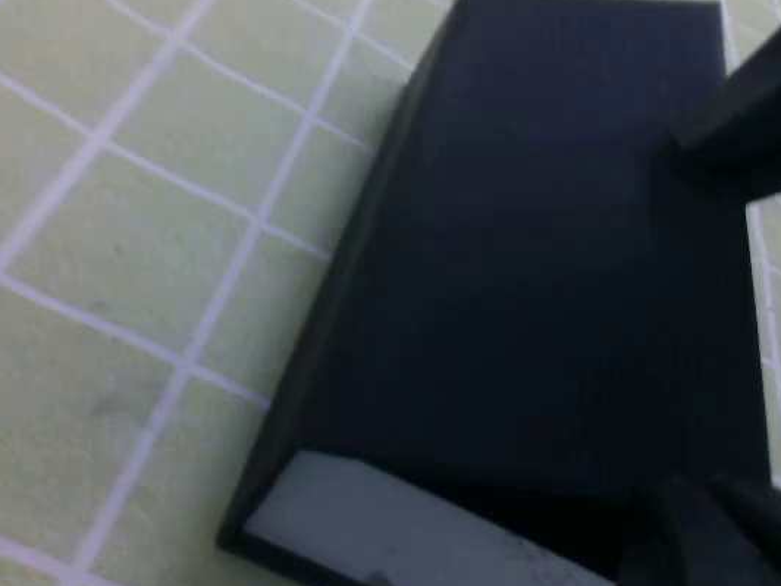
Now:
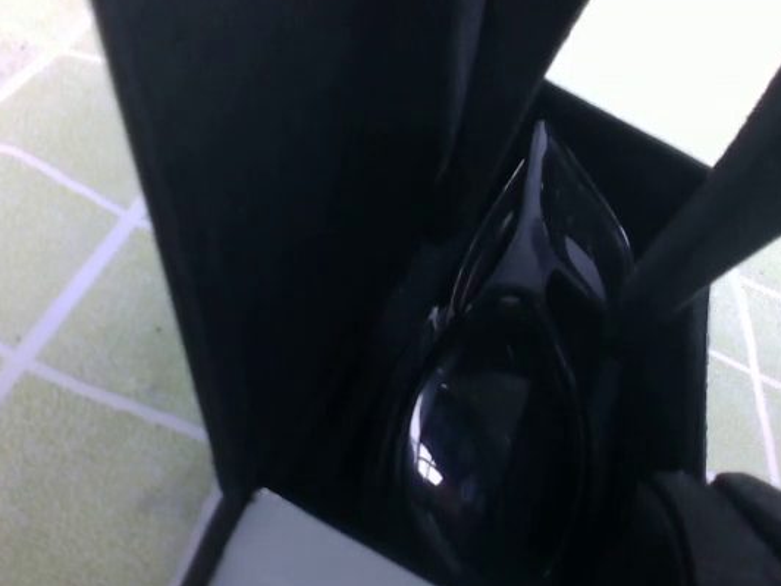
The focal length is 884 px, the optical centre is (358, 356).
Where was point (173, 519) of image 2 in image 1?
[124, 422]
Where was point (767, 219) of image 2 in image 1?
moved
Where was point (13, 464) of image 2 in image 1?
out of view
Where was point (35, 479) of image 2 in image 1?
[1, 382]
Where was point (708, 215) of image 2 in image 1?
moved
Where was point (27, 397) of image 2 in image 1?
out of view
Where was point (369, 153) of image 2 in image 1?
moved
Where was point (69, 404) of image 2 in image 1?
[34, 316]
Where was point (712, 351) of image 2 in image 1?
hidden
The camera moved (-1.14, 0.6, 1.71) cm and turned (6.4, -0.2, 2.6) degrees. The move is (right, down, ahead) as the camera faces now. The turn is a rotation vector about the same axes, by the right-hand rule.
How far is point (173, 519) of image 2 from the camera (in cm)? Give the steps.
In image 1: (124, 422)
Lens distortion: small
With the camera's turn undone = (124, 422) rotated by (-6.4, 0.2, -2.6) degrees = (129, 533)
Shift in x = 129 - 173 = -44 px
Pixels from centre = 129 - 358 = -229 px
Depth = (focal length · move right - pixels from centre · move ahead) / shift = (884 · (-1.14) - (-229) · 1.71) / (-44) = (-1007.76 - (-391.59)) / (-44) = -616.17 / (-44) = 14.0 cm
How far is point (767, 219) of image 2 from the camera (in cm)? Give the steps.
In image 1: it moved, so can't triangulate
Estimated depth ≈ 13.1 cm
